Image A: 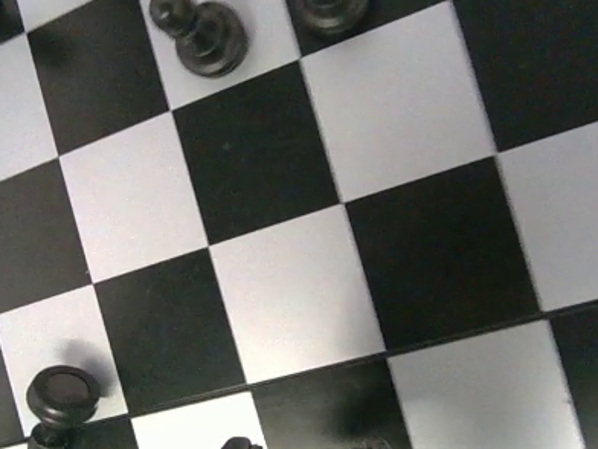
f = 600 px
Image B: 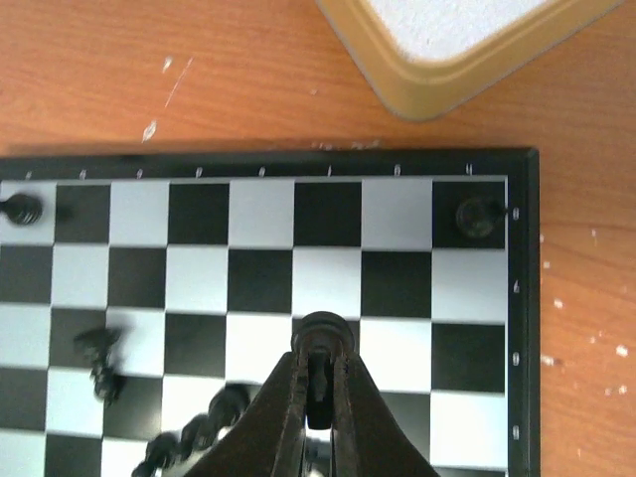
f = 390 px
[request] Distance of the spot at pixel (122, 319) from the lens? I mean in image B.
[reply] Approximately 19.1 cm.
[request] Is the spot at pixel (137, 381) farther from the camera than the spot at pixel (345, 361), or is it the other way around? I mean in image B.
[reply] It's the spot at pixel (137, 381).
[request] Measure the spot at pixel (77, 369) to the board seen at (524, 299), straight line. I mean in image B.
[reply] The distance is about 21.7 cm.
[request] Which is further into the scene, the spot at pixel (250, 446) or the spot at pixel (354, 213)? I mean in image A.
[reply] The spot at pixel (354, 213), I'd say.
